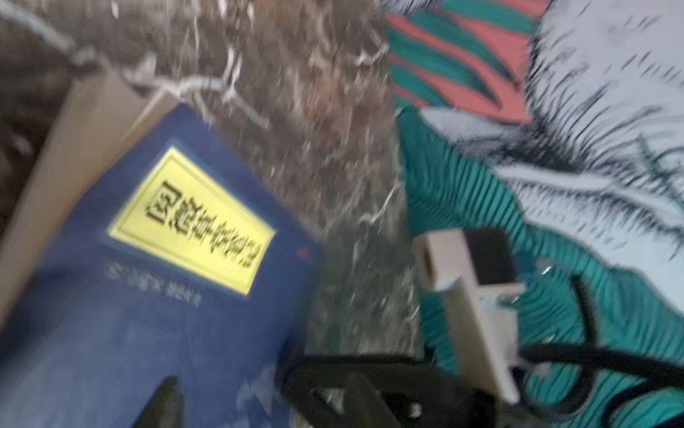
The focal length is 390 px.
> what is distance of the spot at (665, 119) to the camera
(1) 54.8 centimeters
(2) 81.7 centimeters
1
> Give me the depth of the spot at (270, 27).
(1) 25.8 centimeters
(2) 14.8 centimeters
1
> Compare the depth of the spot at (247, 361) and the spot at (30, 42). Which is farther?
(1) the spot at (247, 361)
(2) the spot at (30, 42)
1
